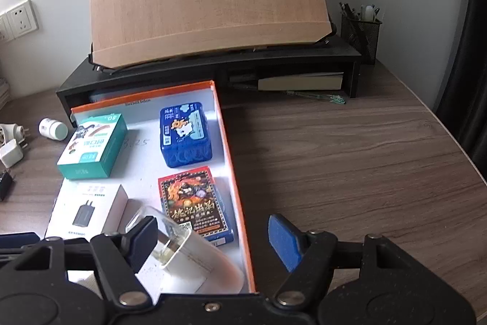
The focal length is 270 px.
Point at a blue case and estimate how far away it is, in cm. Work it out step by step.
Pixel: (185, 142)
Endpoints: (160, 139), (207, 129)
Apparent size = √((207 − 160)² + (139 − 129)²) = 48 px
True size ≈ 5.8 cm
Distance = focal length × true size / apparent size = 270 × 5.8 / 48 = 32.6 cm
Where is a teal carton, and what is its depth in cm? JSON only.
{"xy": [93, 148], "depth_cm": 32.4}
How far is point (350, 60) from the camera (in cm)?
35.2
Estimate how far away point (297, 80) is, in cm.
40.2
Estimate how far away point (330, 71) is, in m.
0.391
